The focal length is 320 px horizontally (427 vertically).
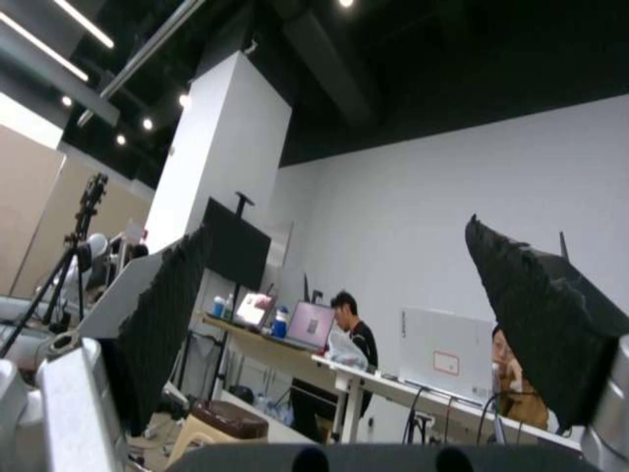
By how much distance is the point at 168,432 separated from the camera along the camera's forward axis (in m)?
2.465

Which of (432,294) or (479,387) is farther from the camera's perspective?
(432,294)

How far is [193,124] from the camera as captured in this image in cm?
409.6

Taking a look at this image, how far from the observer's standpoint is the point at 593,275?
2545mm

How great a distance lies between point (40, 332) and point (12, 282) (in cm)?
190.7

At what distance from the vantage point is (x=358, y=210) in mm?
4327

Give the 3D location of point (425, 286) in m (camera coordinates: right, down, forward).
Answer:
(1.184, 0.396, 3.428)

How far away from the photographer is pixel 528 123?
322.6 centimetres

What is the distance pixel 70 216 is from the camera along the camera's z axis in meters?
4.250

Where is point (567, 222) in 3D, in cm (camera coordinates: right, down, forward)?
(221.3, -10.0, 278.7)

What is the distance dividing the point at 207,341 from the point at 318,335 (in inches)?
79.22

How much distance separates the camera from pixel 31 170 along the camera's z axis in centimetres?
408.1

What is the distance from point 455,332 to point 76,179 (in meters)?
5.038

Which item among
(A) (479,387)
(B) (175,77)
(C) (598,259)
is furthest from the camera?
(B) (175,77)

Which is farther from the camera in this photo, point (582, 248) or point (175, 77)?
point (175, 77)

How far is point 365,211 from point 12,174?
4468 mm

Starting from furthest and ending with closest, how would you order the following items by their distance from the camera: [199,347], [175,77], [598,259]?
[175,77] → [199,347] → [598,259]

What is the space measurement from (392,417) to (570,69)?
317.9 centimetres

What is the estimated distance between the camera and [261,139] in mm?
4055

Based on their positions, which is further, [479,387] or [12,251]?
[12,251]

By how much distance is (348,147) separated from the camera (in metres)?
4.885

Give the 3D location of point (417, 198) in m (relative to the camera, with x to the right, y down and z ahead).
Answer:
(1.210, -0.351, 3.796)

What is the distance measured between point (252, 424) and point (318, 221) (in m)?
3.526
